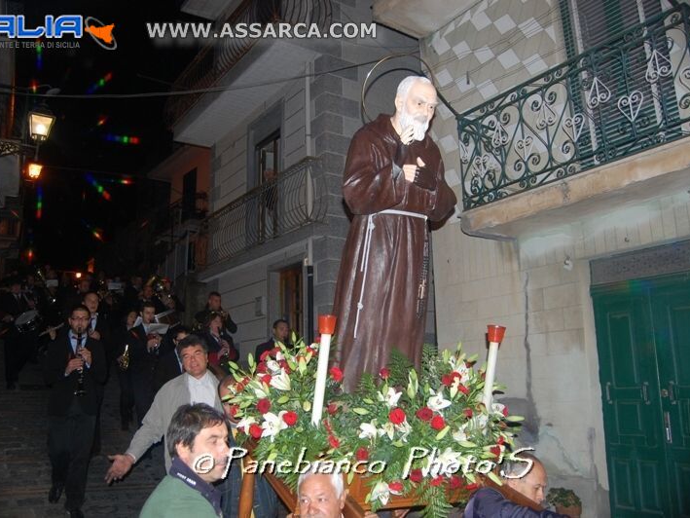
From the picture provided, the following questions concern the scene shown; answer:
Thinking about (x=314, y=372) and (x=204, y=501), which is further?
(x=314, y=372)

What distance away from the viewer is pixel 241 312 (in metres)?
12.9

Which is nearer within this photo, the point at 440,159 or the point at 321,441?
the point at 321,441

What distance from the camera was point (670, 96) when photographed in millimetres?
6444

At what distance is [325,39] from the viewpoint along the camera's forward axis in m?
10.9

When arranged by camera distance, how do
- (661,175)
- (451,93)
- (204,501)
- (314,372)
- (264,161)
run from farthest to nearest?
(264,161), (451,93), (661,175), (314,372), (204,501)

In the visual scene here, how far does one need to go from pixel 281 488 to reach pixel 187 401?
1818 mm

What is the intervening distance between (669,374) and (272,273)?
7433mm

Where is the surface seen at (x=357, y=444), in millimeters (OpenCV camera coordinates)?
(52, 775, 2524)

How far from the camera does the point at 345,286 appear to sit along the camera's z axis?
10.5 ft

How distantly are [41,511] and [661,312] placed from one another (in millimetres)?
6732

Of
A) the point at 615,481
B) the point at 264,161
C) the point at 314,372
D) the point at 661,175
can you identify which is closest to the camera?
the point at 314,372

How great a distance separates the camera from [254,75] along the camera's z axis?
11.8 meters

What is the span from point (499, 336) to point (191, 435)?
144 cm

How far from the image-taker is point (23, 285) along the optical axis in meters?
11.6

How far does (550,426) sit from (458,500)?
4.92 meters

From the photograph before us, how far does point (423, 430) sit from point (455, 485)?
1.01 feet

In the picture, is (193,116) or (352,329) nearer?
(352,329)

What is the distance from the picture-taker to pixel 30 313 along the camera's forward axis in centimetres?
1019

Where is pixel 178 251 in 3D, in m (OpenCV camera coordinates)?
(-4.56, -0.20, 16.42)

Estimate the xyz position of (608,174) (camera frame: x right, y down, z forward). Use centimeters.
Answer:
(268, -86, 621)

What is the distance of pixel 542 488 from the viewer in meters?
3.06

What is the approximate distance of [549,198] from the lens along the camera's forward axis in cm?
674
